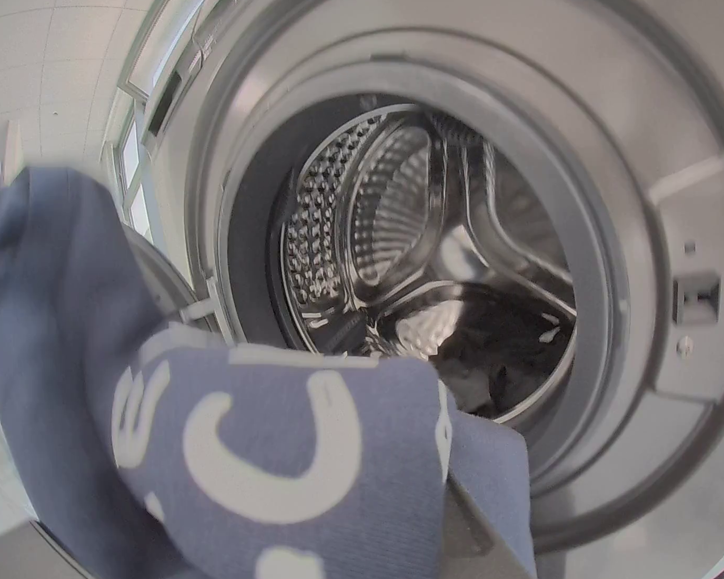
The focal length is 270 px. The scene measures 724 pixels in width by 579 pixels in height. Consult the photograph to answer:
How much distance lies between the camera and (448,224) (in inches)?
15.62

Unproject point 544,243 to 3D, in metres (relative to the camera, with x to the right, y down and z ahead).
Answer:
(0.256, -0.070, 0.332)

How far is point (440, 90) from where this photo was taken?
4.14 inches

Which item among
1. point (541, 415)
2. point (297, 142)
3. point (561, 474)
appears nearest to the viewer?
point (561, 474)

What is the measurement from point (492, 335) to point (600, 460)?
0.979 feet

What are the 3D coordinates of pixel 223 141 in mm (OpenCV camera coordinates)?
(-126, -132, 219)

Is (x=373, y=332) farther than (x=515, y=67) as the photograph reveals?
Yes

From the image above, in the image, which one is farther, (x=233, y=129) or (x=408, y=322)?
(x=408, y=322)

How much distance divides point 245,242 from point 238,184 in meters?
0.061

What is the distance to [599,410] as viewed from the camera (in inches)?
3.76

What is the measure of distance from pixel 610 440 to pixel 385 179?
0.470 meters

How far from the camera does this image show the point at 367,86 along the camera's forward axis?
12.4 cm

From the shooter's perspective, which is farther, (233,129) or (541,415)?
(233,129)

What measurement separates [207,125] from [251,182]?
0.089 m

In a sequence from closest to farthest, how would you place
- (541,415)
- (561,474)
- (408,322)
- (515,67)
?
(515,67), (561,474), (541,415), (408,322)

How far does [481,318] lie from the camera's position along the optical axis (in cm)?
40.9

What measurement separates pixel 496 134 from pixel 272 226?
225 mm

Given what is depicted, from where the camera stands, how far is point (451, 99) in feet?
0.340

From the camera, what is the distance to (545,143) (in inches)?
3.47

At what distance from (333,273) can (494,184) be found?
32.6 cm

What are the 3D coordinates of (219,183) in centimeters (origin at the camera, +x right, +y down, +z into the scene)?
(-13.5, -10.0, 23.7)

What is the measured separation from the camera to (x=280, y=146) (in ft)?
0.630

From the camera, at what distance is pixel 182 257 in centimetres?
32.6
